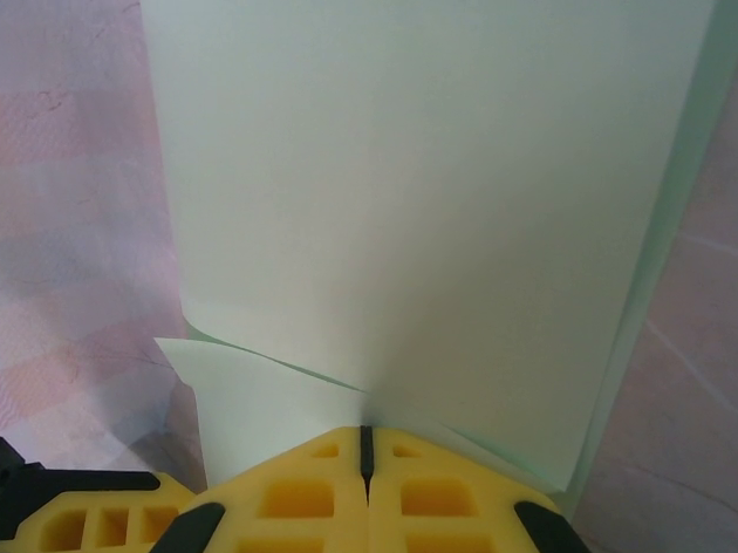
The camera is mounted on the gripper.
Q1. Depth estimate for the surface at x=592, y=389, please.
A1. 6.4 centimeters

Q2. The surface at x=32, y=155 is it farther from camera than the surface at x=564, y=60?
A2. yes

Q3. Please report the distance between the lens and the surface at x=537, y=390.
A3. 6.9 centimeters

